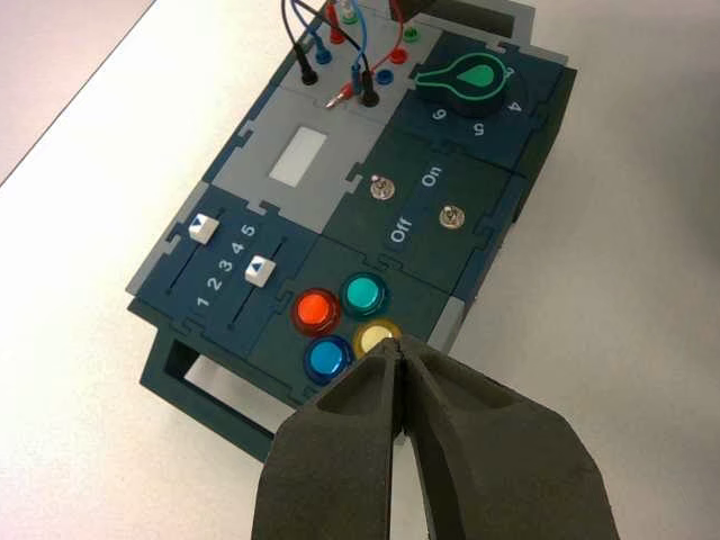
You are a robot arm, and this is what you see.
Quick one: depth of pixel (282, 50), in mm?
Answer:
~522 mm
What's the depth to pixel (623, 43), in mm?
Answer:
~464 mm
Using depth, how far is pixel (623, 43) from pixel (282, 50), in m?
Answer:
~0.342 m
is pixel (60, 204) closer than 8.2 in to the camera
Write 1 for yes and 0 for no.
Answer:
0
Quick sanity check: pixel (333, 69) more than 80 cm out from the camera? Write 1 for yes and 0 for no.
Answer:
0
